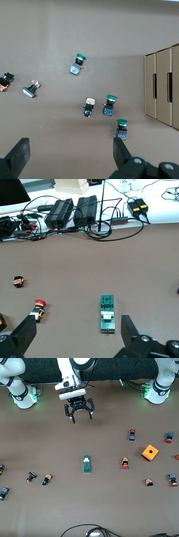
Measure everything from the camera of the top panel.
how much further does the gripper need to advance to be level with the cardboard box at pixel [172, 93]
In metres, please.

About 0.25 metres.

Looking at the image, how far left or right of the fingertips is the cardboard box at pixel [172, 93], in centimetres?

Right by 28 centimetres.

